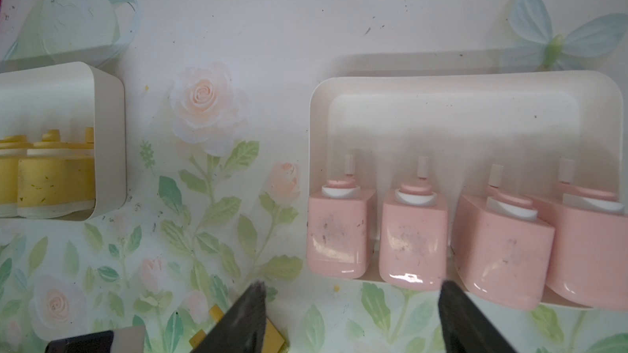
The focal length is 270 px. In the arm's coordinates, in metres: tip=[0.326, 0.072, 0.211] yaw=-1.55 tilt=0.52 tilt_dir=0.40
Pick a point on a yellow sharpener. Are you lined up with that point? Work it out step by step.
Yellow sharpener: at (276, 345)
Going straight down, the gripper lands at: (385, 211)
Offset right in the picture ≈ -0.127 m
Offset up in the picture ≈ -0.160 m
Picture right, in the arm's axes = (cos(yaw), sin(yaw)) = (cos(-1.55), sin(-1.55)) = (0.021, -1.000)
Picture up, in the arm's axes = (-sin(yaw), cos(yaw)) = (1.000, 0.021)
Move = offset right × picture right + offset up × picture up = -0.127 × (0.021, -1.000) + (-0.160) × (1.000, 0.021) = (-0.163, 0.124) m
New position = tip + move = (0.326, 0.072) + (-0.163, 0.124) = (0.163, 0.196) m
Length of the move = √((-0.163)² + 0.124²) = 0.205 m
Lined up (within 0.02 m)? 0.205 ≥ 0.02, so no
